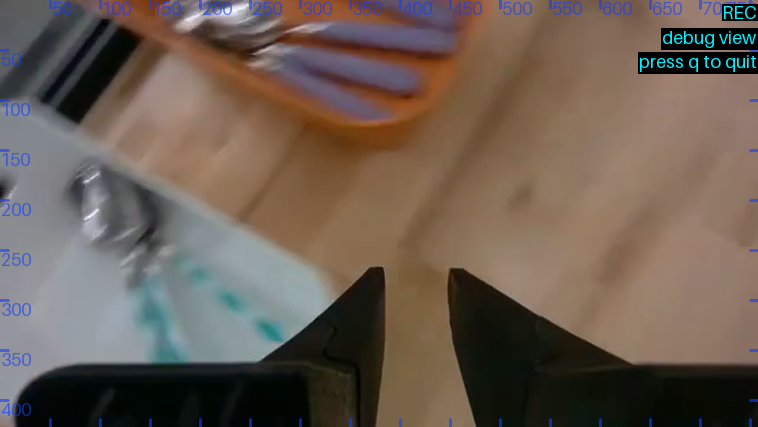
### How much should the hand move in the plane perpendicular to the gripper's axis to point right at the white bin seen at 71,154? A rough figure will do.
179 millimeters to the left / 17 millimeters up

